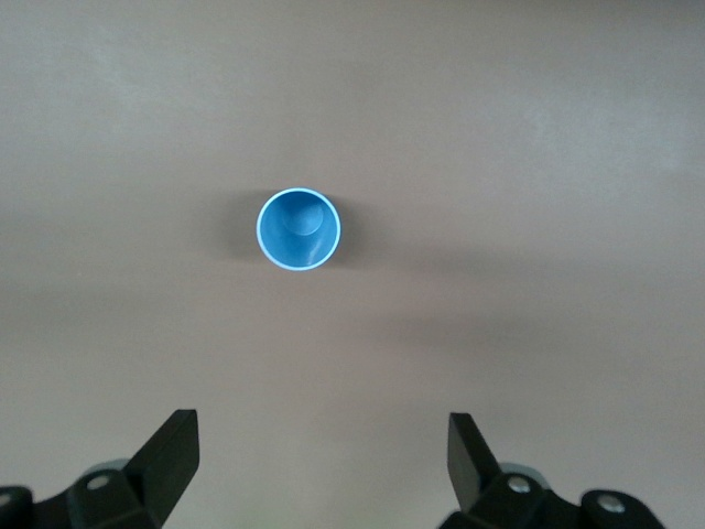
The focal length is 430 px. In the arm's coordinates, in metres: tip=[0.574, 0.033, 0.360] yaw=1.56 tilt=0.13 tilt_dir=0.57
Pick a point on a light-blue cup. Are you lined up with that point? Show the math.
Light-blue cup: pixel (297, 220)
Spot straight below the gripper: (322, 250)
Offset right in the picture ≈ -0.027 m
Offset up in the picture ≈ 0.037 m
Picture right, in the arm's axes = (cos(yaw), sin(yaw)) = (cos(1.56), sin(1.56)) = (0.011, 1.000)
Picture up, in the arm's axes = (-sin(yaw), cos(yaw)) = (-1.000, 0.011)
Move = offset right × picture right + offset up × picture up = -0.027 × (0.011, 1.000) + 0.037 × (-1.000, 0.011) = (-0.037, -0.027) m
Goal = tip + move = (0.574, 0.033) + (-0.037, -0.027) = (0.537, 0.006) m
Length of the move = √((-0.037)² + (-0.027)²) = 0.046 m
Lined up (within 0.02 m)? 0.046 ≥ 0.02, so no
